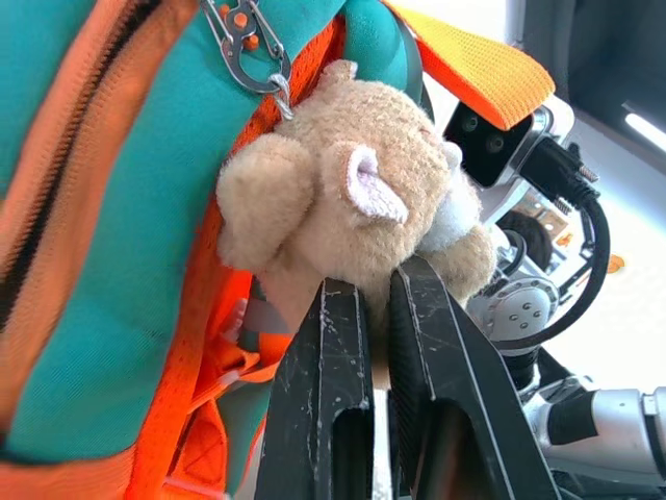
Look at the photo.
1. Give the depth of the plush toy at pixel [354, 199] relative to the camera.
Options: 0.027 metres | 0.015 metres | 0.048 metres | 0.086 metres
0.086 metres
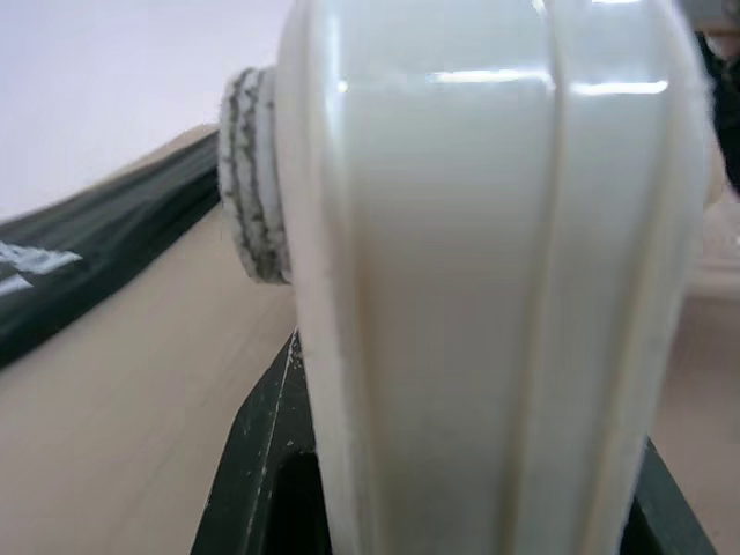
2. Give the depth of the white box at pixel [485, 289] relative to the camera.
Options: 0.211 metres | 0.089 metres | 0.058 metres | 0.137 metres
0.058 metres
